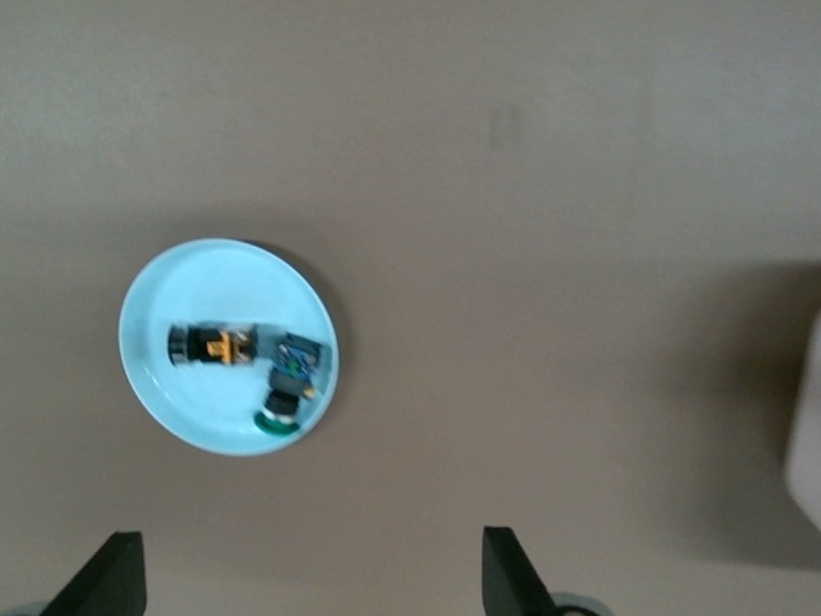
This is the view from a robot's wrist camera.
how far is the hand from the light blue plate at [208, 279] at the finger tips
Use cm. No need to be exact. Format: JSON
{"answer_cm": 34}
